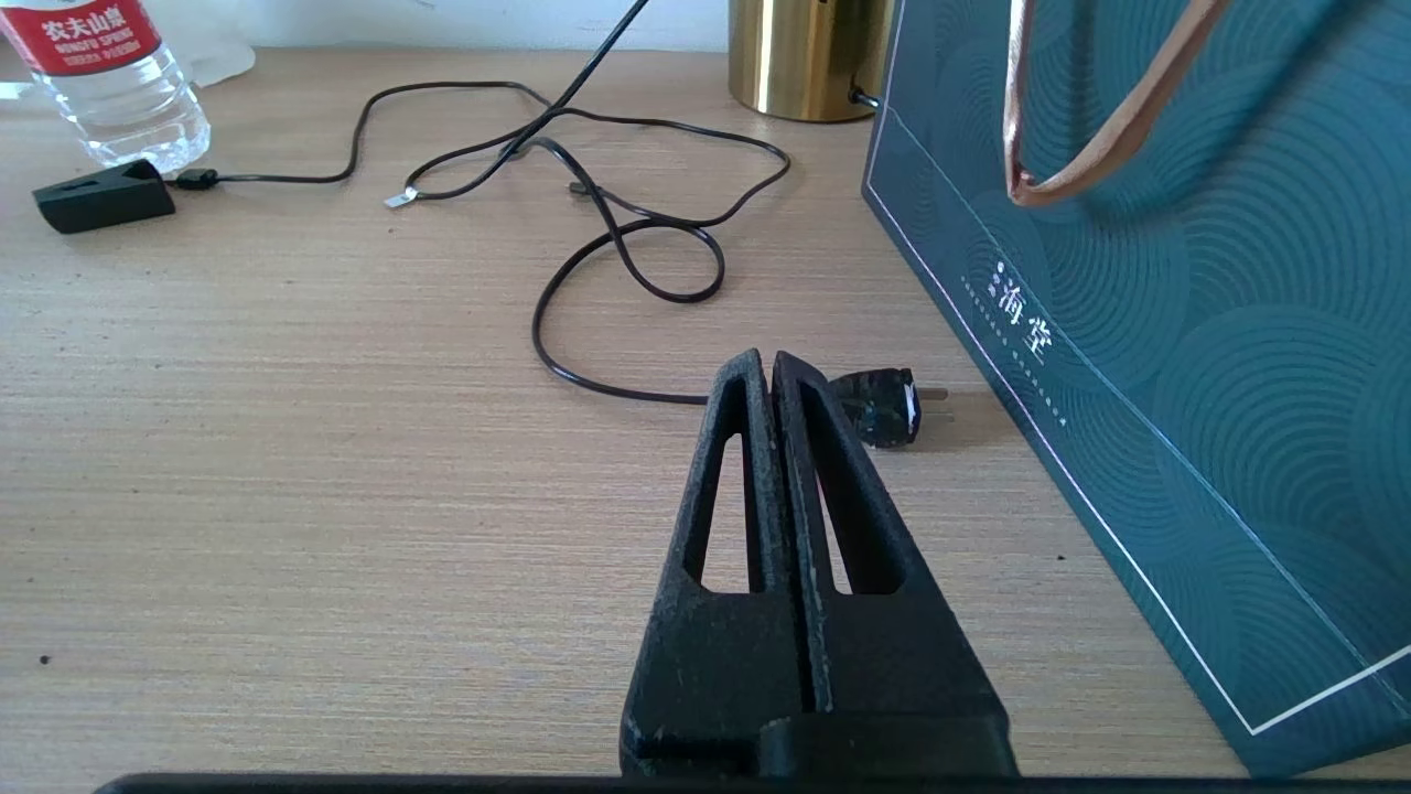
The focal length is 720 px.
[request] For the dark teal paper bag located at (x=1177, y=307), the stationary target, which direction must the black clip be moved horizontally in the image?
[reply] Right
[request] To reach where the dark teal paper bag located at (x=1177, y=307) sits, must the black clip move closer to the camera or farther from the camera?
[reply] Closer
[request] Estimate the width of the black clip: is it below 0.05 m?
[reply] Yes
